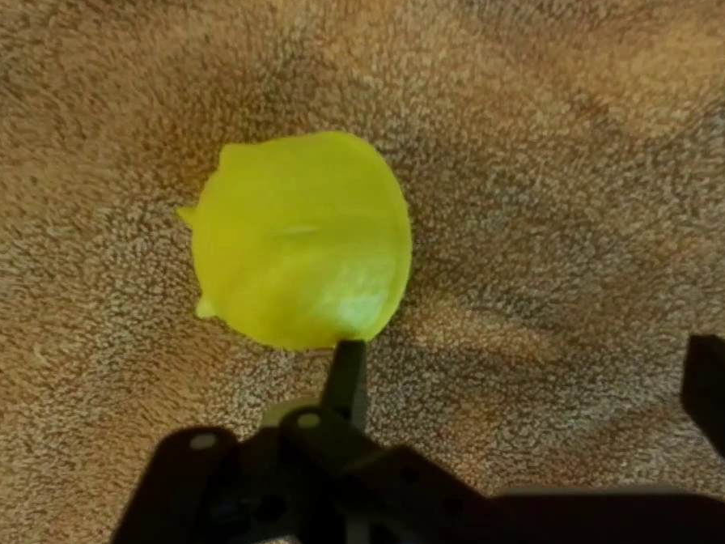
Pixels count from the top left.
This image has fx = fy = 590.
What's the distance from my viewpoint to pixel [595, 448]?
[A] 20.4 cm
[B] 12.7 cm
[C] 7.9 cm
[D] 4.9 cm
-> [A] 20.4 cm
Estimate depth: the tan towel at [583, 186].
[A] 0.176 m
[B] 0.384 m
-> [A] 0.176 m
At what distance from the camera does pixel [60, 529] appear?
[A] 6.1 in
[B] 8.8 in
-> [B] 8.8 in
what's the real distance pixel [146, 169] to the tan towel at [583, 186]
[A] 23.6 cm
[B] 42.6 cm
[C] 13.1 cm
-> [C] 13.1 cm
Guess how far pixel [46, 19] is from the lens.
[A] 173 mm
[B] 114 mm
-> [A] 173 mm
